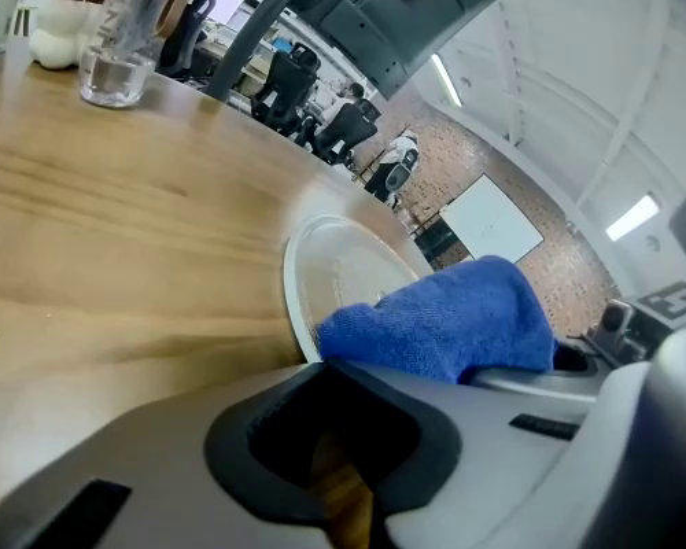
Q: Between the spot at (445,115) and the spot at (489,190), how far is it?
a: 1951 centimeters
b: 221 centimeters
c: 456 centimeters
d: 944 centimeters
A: b
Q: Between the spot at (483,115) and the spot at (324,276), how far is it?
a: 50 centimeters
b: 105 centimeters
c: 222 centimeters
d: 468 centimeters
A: d
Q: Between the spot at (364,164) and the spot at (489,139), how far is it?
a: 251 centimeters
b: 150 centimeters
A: a
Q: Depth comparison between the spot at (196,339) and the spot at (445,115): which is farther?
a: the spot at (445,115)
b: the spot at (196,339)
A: a
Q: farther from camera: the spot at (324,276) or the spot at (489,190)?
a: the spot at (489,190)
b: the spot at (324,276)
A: a
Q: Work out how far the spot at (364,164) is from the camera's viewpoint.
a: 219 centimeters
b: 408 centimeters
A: b
